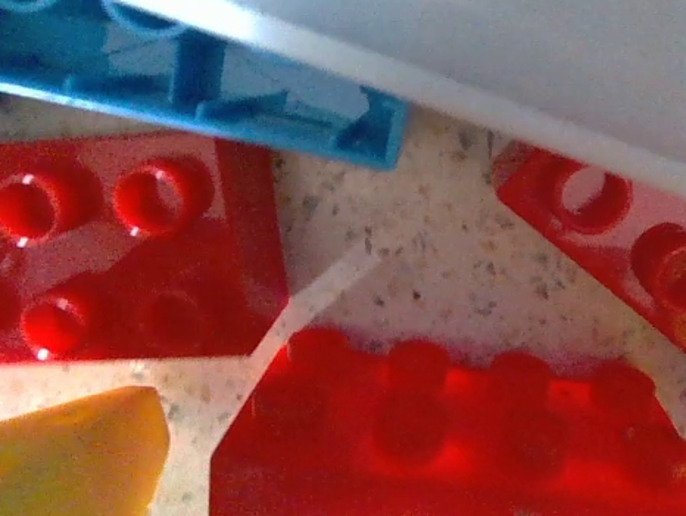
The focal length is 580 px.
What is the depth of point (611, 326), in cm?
9.5
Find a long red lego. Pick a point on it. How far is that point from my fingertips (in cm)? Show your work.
Where the fingertips would meet: at (431, 414), depth ≈ 9.3 cm
Long red lego: at (354, 448), depth ≈ 7.4 cm
Ahead = object depth − fingertip depth = 7.4 − 9.3 = -1.9 cm
Right of the fingertips ≈ -1.0 cm
Down from the fingertips ≈ -0.3 cm
Straight-line distance = √(ahead² + right² + down²) = √((-1.9)² + (-1.0)² + (-0.3)²) = 2.2 cm
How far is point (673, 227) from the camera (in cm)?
7.0
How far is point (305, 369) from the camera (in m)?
0.09
